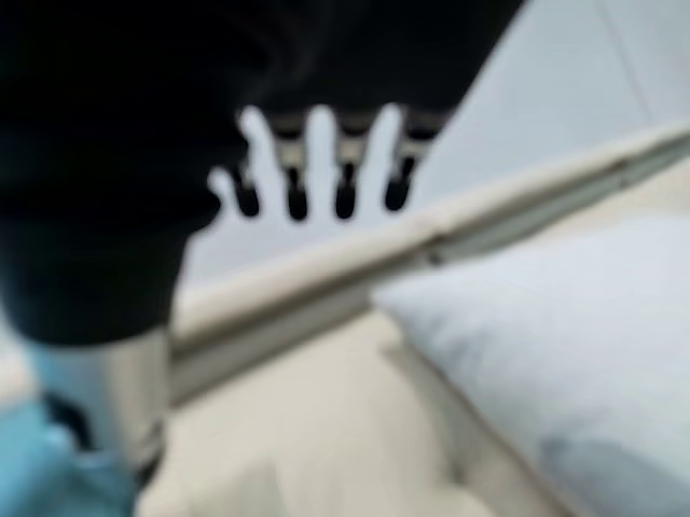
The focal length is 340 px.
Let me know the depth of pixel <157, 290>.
9.5 centimeters
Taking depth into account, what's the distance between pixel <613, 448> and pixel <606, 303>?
11.0 centimeters
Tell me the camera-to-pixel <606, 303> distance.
25.5 centimeters
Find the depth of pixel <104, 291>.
8.8 centimeters
